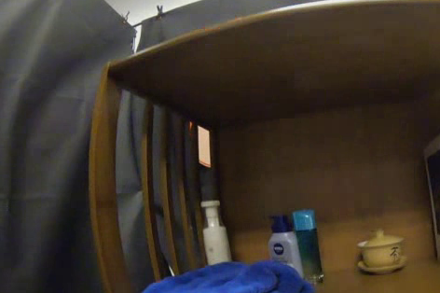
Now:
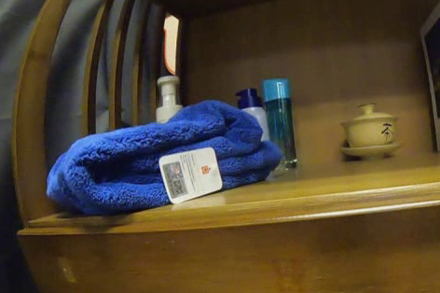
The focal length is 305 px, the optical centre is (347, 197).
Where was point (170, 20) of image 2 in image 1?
[201, 132]
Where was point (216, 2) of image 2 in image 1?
[242, 117]
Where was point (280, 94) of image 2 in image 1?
[308, 225]
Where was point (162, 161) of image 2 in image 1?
out of view
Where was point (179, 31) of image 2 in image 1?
[210, 142]
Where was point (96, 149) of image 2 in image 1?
out of view
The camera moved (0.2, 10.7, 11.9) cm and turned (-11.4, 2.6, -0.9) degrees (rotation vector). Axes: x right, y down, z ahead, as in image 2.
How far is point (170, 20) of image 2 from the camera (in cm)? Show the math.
Match in image 1: (201, 132)
Lens distortion: too large to triangulate
Estimated depth: about 39.4 cm
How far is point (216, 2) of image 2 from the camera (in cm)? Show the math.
Match in image 1: (242, 117)
Lens distortion: too large to triangulate
Estimated depth: about 41.8 cm
